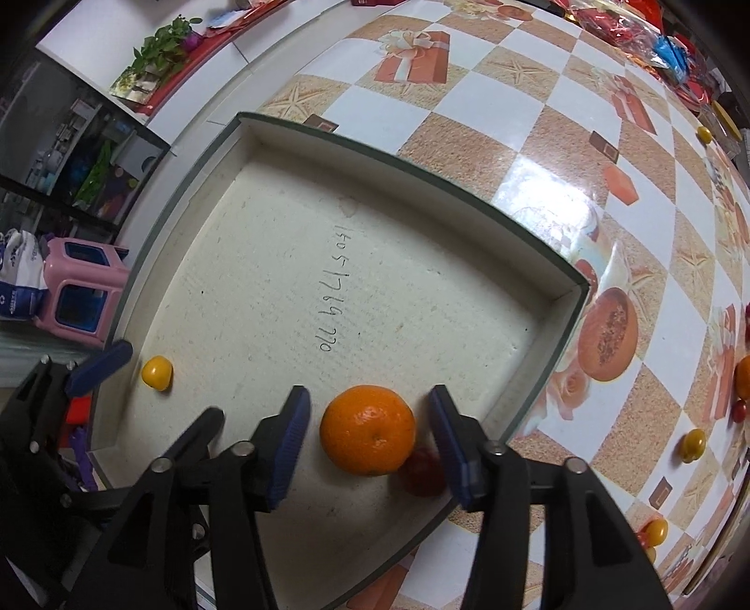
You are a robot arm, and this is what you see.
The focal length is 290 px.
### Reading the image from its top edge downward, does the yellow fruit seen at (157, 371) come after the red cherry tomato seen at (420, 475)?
no

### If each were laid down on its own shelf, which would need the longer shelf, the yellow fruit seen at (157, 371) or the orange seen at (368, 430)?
the orange

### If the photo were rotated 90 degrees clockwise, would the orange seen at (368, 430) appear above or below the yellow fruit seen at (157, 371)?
below

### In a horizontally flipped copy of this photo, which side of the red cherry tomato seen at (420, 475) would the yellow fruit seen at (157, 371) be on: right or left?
right

